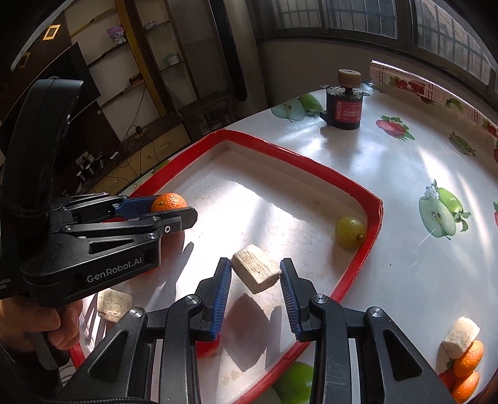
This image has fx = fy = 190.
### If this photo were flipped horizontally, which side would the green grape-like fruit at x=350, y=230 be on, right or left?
left

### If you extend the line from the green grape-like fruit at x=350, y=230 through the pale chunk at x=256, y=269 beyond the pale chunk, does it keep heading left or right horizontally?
left

